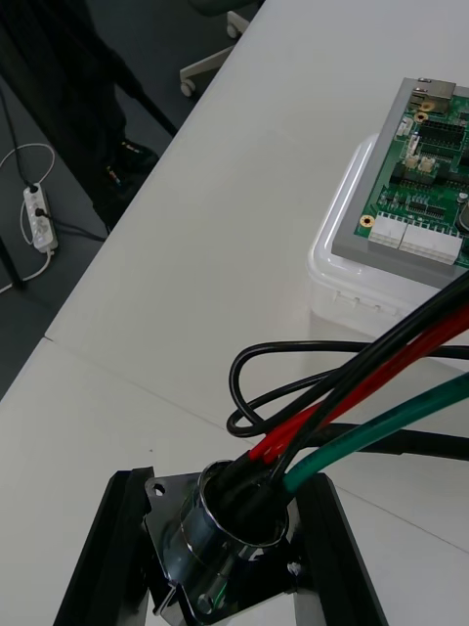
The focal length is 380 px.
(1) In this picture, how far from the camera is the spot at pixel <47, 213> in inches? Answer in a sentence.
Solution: Relative to the camera, the spot at pixel <47, 213> sits at a depth of 52.3 inches.
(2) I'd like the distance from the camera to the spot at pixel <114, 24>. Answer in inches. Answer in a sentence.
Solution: The spot at pixel <114, 24> appears at a camera distance of 70.2 inches.
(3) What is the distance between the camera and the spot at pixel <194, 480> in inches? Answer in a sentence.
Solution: The distance between the camera and the spot at pixel <194, 480> comes out to 3.9 inches.
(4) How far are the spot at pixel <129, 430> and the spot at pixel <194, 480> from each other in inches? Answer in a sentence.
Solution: The distance separating the spot at pixel <129, 430> and the spot at pixel <194, 480> is roughly 11.6 inches.
